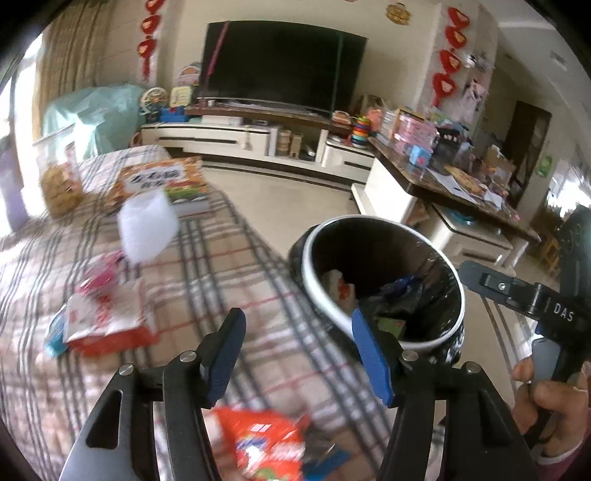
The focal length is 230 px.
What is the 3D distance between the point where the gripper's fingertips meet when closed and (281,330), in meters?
0.061

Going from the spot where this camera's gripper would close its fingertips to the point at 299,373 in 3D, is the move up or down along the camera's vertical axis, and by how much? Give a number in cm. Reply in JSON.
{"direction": "down", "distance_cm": 5.8}

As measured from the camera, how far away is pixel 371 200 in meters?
1.263

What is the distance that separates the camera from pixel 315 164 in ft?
5.163

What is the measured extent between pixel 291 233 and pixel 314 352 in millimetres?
1001

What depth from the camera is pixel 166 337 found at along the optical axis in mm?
156

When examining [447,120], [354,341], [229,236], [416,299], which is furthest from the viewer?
[447,120]

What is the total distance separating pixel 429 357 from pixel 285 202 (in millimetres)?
1284

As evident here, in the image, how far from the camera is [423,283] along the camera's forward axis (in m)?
0.296

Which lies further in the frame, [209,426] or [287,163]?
[287,163]

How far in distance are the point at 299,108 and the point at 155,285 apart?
5.514 ft

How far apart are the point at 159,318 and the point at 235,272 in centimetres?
8.6

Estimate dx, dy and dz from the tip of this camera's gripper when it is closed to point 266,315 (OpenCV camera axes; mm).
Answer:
(-27, 17, 57)

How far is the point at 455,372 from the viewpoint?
0.061 metres

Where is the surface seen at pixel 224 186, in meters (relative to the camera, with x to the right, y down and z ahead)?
(-0.487, -0.443, 1.389)

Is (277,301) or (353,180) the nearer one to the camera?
(277,301)

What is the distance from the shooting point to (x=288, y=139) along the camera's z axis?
150.3cm

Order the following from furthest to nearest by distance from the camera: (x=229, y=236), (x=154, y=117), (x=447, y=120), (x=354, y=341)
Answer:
(x=154, y=117) → (x=447, y=120) → (x=229, y=236) → (x=354, y=341)

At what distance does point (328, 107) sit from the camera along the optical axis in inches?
54.91

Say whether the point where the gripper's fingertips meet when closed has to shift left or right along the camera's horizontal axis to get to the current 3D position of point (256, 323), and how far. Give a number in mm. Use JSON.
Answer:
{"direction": "left", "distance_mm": 35}

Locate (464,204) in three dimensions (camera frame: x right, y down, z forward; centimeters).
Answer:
(69.7, -21.0, 76.3)

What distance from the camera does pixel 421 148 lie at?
86.2 centimetres

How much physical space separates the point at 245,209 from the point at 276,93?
93.4 cm

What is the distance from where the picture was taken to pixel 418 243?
0.297 m

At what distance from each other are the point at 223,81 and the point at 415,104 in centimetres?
153.3

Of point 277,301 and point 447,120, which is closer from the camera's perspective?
point 277,301

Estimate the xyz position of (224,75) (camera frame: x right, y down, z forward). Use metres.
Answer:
(-0.558, -1.326, 1.241)
